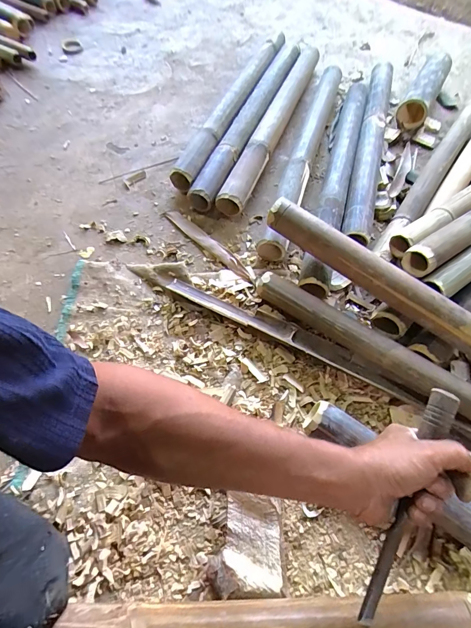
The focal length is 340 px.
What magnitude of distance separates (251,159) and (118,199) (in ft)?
0.938

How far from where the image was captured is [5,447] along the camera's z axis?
202 millimetres

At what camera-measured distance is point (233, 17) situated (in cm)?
105.2

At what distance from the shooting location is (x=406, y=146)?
0.807 metres

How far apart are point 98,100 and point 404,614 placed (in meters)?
1.106

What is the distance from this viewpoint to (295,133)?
2.648 feet

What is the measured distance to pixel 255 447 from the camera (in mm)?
296

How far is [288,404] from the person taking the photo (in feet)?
1.731

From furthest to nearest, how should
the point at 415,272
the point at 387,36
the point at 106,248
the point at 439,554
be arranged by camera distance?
the point at 387,36, the point at 106,248, the point at 415,272, the point at 439,554

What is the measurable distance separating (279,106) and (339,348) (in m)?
0.587

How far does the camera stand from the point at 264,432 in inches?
11.96

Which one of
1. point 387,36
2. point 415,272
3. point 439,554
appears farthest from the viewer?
point 387,36

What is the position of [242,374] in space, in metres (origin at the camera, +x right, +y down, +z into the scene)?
(0.011, 0.096, 0.537)

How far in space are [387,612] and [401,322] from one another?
365mm

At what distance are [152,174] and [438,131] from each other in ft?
2.342

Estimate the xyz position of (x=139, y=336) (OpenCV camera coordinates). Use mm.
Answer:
(-162, 37, 569)

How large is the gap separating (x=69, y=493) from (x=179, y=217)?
51.3cm

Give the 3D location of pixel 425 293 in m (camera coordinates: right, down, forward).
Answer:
(0.276, -0.030, 0.491)

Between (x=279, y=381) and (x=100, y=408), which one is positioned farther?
(x=279, y=381)

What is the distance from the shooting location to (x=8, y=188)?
2.280ft

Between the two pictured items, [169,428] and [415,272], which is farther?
[415,272]

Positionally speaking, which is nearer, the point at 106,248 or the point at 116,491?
the point at 116,491

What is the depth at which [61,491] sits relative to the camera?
0.458 meters
